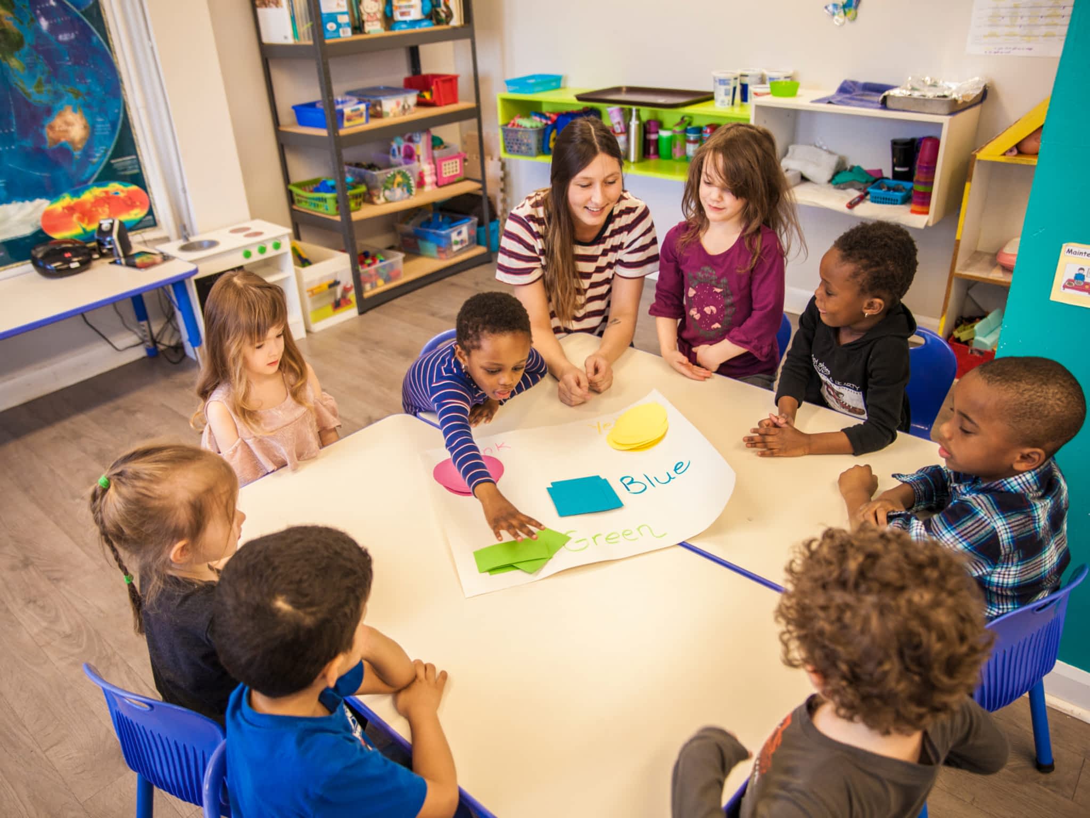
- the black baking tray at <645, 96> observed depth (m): 4.1
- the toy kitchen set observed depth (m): 3.8
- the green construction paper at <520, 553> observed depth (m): 2.0
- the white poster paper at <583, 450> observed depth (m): 2.3
